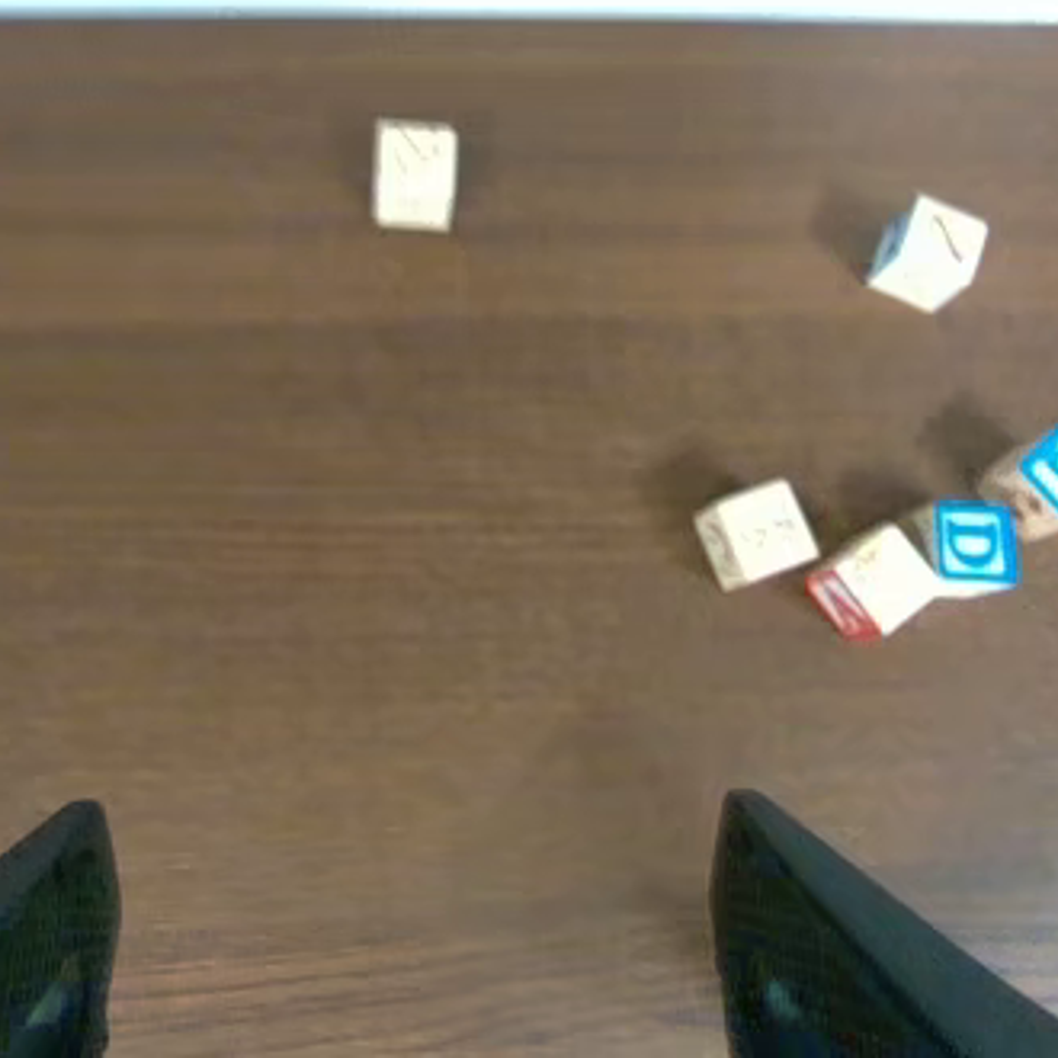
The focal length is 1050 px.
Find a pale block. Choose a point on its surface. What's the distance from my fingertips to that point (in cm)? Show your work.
Where the fingertips would meet: at (413, 851), depth: about 9.5 cm
Pale block: at (415, 145), depth: about 41.4 cm
Ahead = object depth - fingertip depth = 41.4 - 9.5 = 31.9 cm
Right of the fingertips: about -0.2 cm
Down from the fingertips: about -16.8 cm
Total distance = sqrt(ahead^2 + right^2 + down^2) = sqrt(31.9^2 + (-0.2)^2 + (-16.8)^2) = 36.1 cm
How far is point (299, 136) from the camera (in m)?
0.450
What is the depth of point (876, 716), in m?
0.397
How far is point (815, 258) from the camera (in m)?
0.447
